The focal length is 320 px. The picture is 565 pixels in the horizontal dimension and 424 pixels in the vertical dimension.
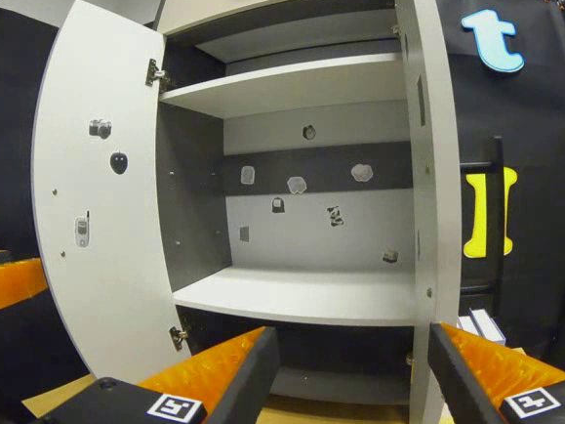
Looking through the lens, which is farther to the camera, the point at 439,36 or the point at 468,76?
the point at 468,76

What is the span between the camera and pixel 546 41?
24.16 inches

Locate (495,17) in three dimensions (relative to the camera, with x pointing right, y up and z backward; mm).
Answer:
(678, 753, -671)

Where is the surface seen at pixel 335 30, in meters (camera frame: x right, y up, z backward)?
(0.096, 0.451, -0.575)

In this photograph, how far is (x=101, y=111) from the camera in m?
0.450

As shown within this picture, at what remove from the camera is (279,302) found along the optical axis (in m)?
0.552

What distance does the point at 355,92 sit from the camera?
0.578m

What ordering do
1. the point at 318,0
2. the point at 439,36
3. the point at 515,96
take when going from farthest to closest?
the point at 515,96 → the point at 318,0 → the point at 439,36

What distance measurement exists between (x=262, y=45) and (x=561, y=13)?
1106 mm

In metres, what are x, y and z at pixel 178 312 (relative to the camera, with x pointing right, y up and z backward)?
(-0.228, -0.237, -0.605)

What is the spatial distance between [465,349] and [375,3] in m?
0.603

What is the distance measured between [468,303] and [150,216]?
92.2cm

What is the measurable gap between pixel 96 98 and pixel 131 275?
13.72 inches

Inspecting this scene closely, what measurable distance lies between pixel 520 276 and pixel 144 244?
1.032 meters

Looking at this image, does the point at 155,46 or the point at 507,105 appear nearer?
the point at 155,46

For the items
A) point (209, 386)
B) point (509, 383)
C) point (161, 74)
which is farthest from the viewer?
point (161, 74)

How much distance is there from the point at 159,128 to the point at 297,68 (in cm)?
30.5

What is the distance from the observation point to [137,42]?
47.6 centimetres

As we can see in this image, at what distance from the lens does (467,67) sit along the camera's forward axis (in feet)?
2.446

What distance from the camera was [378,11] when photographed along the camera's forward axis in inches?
18.33

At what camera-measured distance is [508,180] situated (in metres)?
0.748

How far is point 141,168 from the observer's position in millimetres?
536

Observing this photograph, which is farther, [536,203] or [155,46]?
[536,203]
